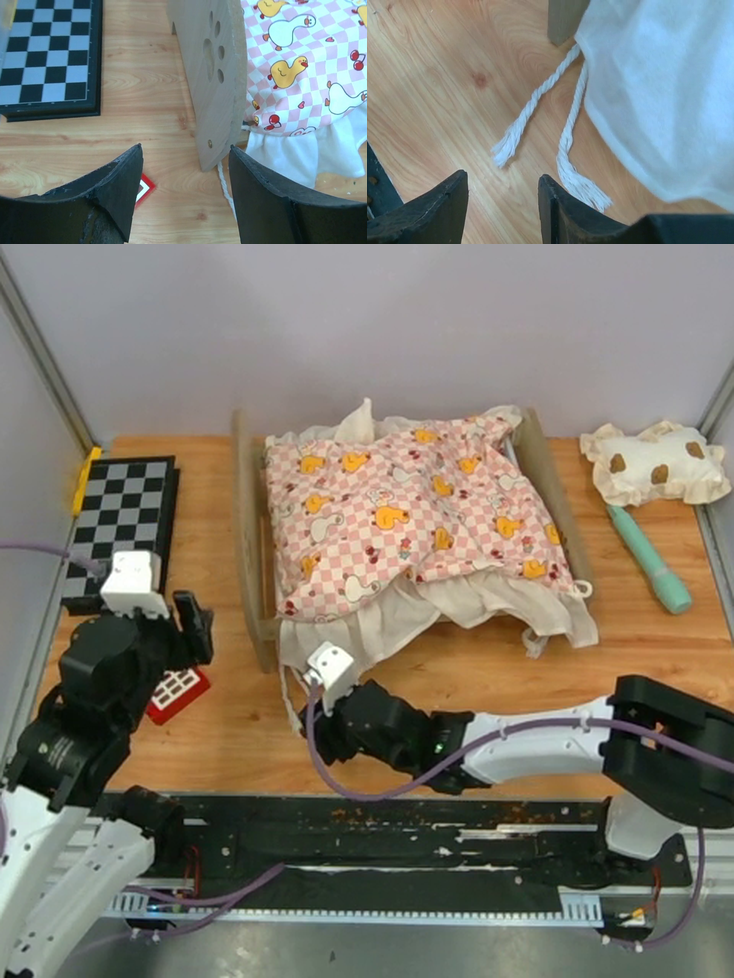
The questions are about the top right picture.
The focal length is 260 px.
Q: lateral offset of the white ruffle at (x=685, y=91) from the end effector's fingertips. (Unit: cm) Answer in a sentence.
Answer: For the fingers to line up with the white ruffle at (x=685, y=91), the hand should shift 8.5 centimetres right.
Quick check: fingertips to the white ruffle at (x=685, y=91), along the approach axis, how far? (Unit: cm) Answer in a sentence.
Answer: In the pointing direction, the distance still to close between the jaws and the white ruffle at (x=685, y=91) is 1.5 centimetres.
